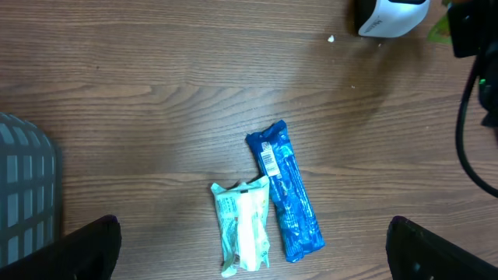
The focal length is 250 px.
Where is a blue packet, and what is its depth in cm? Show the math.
Pixel: (270, 145)
Endpoints: (265, 130), (307, 253)
Size in the image = √((307 − 265)² + (253 − 130)²) = 130 px
Actual size ≈ 18.5 cm
Depth = focal length × actual size ÷ size in the image = 250 × 18.5 ÷ 130 = 35.6 cm
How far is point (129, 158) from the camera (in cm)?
34.1
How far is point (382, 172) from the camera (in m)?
0.414
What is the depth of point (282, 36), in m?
0.391
